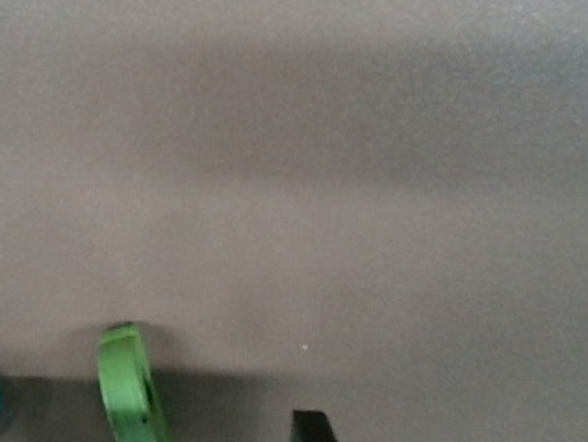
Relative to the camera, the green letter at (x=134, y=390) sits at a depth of 141 millimeters.
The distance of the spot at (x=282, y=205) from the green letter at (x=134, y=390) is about 50 millimeters.
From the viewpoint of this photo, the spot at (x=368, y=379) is 173 millimeters away.
